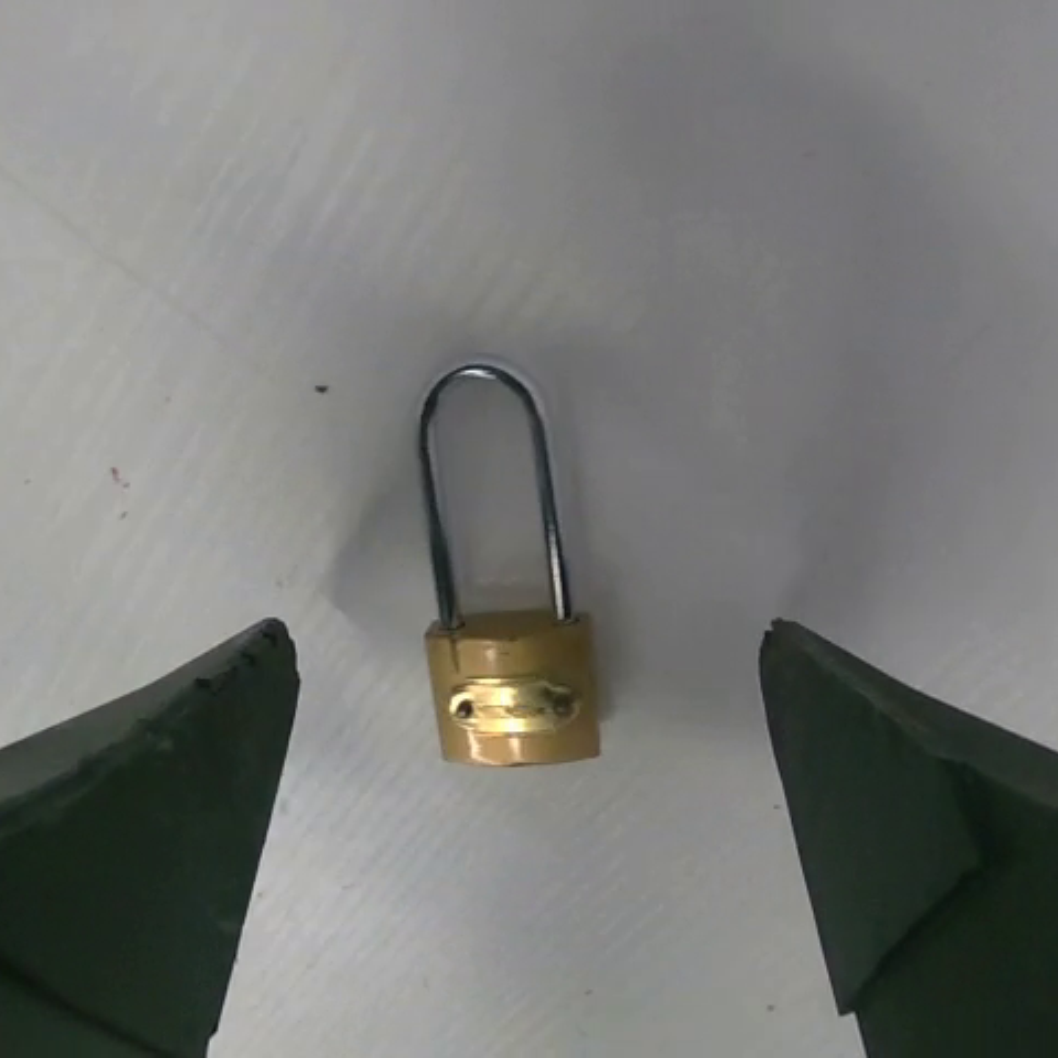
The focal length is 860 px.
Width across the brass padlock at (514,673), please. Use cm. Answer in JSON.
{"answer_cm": 2.4}

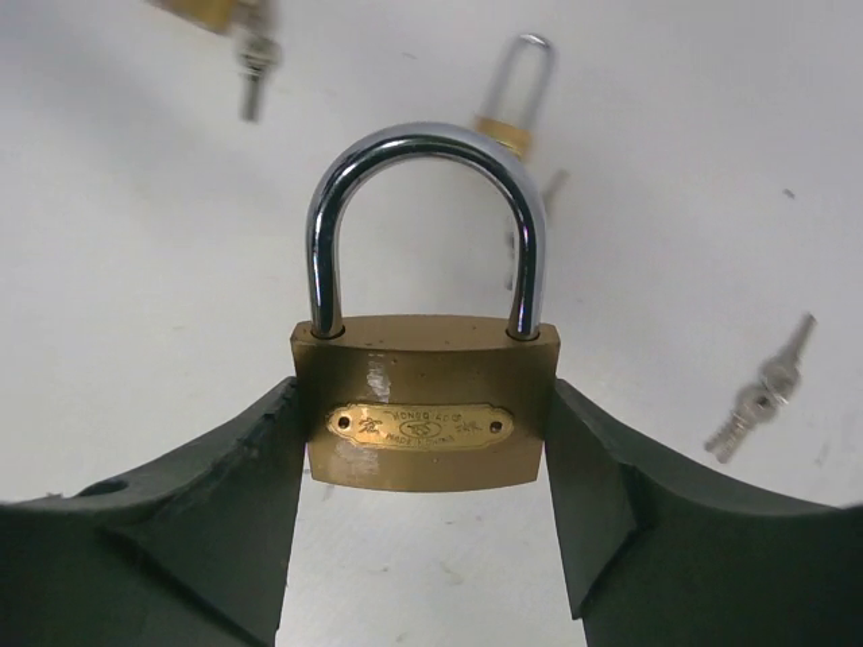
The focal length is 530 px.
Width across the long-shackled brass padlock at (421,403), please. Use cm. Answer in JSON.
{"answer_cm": 5.4}

